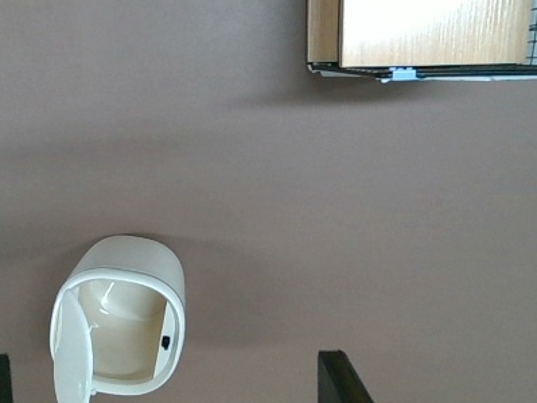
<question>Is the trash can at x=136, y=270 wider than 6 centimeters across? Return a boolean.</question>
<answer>true</answer>
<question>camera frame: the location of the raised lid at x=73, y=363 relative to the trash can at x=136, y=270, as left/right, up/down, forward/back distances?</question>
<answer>left: 5.3 centimeters, down: 7.8 centimeters, back: 3.9 centimeters</answer>
